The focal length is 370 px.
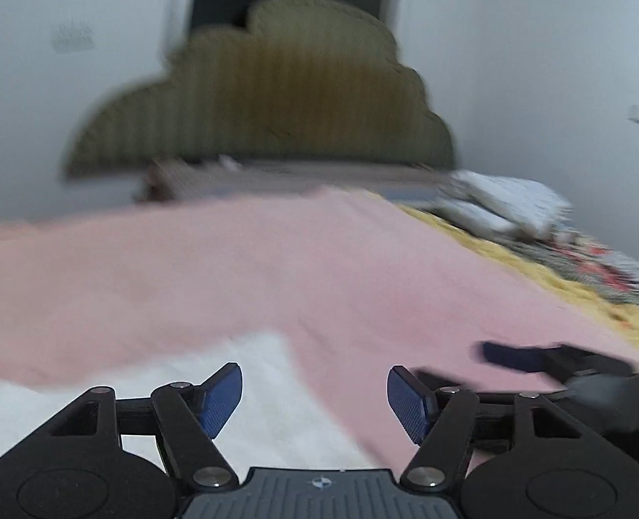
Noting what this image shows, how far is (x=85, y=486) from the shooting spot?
0.156ft

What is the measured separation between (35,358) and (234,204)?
1.623 feet

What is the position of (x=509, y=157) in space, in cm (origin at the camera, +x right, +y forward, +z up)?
(108.6, 182.7, 60.4)

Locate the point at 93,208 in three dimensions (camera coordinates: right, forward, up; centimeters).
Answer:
(-89.9, 123.6, 21.7)

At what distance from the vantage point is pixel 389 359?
315 millimetres

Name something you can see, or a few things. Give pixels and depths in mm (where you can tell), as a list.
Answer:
- olive scalloped headboard (276, 104): 1446 mm
- pink bedspread (276, 270): 449 mm
- white pants (247, 398)

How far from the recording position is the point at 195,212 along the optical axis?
2.034 feet

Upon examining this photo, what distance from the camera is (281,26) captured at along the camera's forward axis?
4.303ft

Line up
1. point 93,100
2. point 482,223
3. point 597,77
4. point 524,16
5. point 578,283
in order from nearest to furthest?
1. point 578,283
2. point 482,223
3. point 93,100
4. point 597,77
5. point 524,16

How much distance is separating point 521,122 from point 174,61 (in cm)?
175.8

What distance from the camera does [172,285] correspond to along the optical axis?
0.391 metres

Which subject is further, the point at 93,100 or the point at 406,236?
the point at 93,100

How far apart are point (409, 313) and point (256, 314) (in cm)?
17.0

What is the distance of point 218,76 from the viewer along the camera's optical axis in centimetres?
127.4

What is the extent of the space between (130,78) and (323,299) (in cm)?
127.8

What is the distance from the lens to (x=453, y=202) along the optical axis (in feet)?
3.358

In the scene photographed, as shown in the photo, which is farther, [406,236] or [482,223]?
[482,223]

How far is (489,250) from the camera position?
0.708 metres
